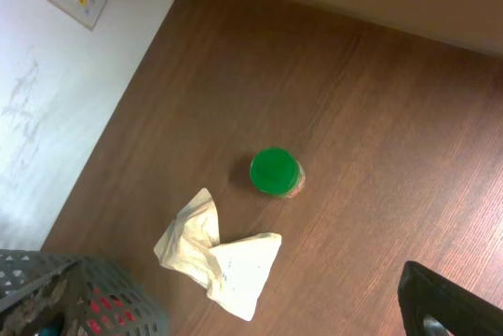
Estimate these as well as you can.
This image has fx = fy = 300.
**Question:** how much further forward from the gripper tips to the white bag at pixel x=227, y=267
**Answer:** roughly 27.9 cm

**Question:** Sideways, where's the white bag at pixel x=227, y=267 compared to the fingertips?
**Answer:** left: 2.8 cm

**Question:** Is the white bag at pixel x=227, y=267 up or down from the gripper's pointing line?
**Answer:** down

